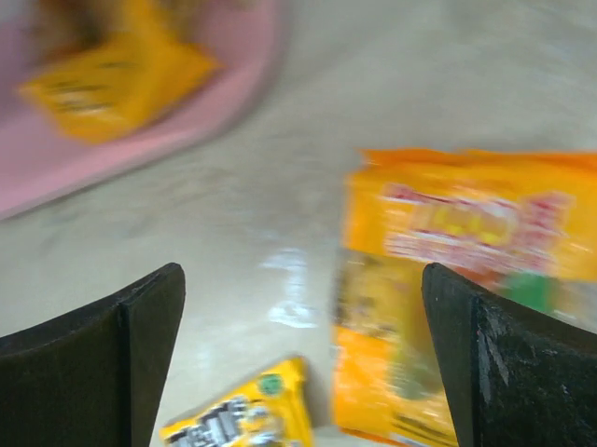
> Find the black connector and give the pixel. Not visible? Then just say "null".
null
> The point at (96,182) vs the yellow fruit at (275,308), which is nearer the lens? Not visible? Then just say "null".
null
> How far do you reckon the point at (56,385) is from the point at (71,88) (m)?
0.216
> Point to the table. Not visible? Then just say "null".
(315,209)
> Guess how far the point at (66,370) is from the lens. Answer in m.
0.077
